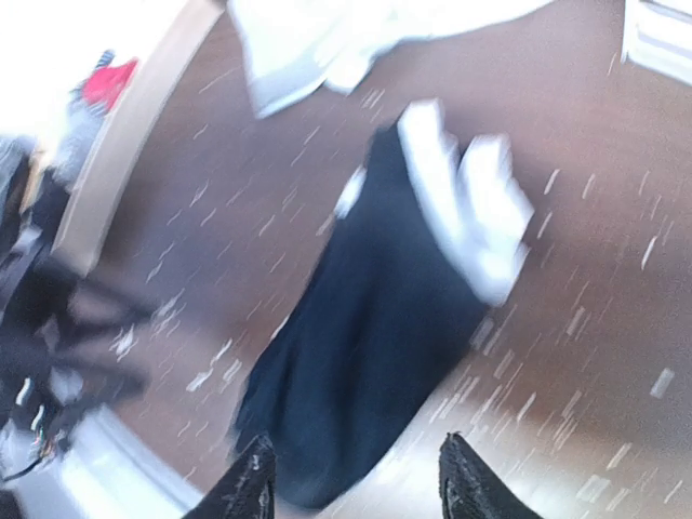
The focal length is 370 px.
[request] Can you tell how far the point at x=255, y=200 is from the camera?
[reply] approx. 254 mm
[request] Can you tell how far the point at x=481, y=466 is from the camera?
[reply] approx. 71 mm
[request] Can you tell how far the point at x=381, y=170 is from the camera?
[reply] approx. 199 mm
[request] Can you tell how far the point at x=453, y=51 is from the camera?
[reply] approx. 218 mm
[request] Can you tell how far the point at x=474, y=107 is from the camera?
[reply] approx. 204 mm
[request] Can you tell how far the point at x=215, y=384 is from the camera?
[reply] approx. 236 mm
